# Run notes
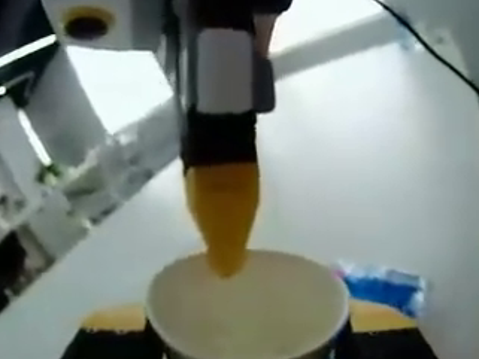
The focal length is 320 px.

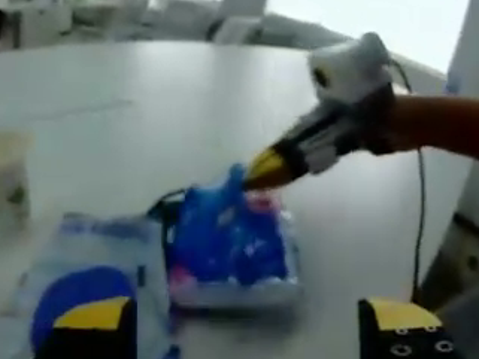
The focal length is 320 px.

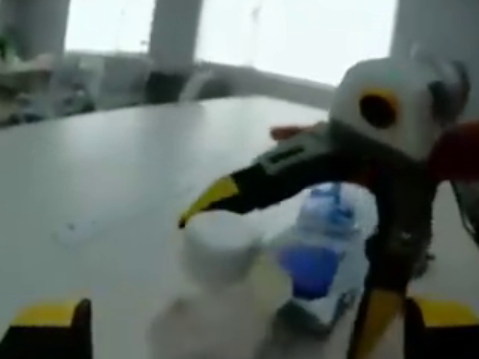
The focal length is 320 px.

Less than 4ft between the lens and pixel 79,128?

Yes

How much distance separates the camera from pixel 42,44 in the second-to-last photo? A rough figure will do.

8ft.

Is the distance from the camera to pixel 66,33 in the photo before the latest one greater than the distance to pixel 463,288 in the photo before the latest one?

Yes

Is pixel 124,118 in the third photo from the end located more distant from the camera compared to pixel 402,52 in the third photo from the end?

Yes

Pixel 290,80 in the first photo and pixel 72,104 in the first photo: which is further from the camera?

I'd go with pixel 72,104 in the first photo.

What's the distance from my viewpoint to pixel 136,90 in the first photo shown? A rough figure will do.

Approximately 12ft.

